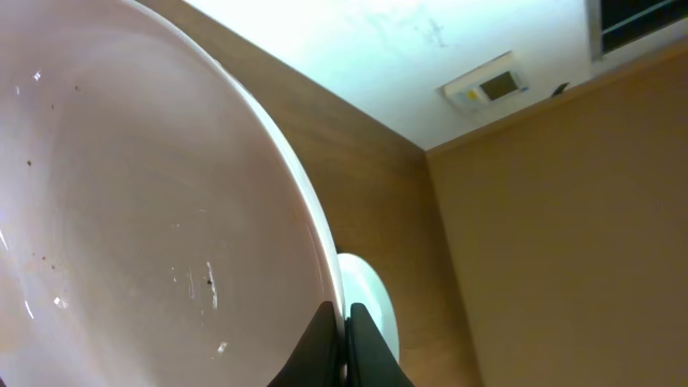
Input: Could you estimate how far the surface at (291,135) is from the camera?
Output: 45.6 centimeters
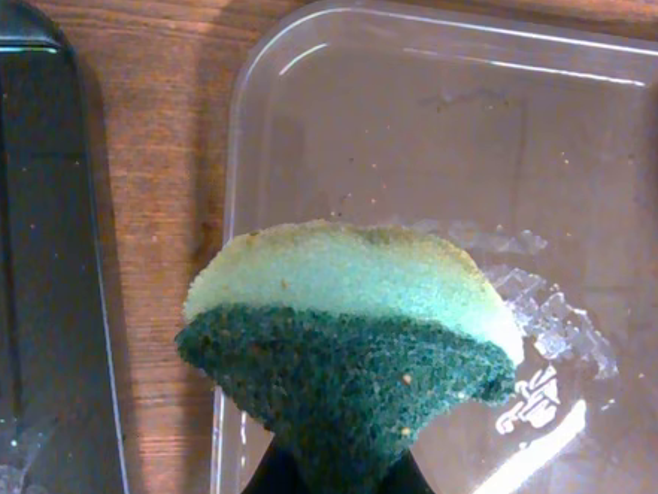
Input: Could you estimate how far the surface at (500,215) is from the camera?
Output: 22.4 centimeters
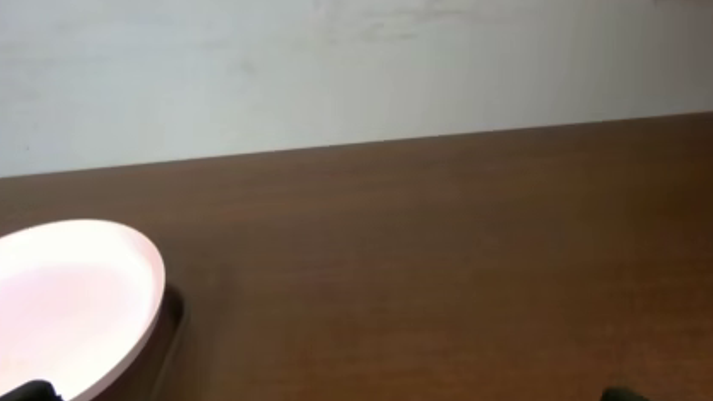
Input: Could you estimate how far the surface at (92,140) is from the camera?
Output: 60.3 centimeters
